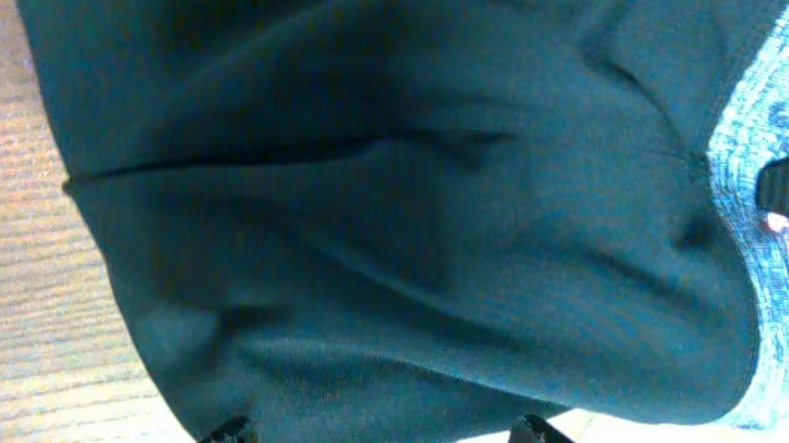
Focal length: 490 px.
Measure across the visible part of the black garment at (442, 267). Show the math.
Physical span ≈ 23.9 cm
Opposite edges: (109, 267), (745, 267)
Span in the image = 745 − 109 = 636 px
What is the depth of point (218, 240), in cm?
15.8
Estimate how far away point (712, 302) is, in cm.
19.4
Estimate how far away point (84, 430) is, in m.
0.173
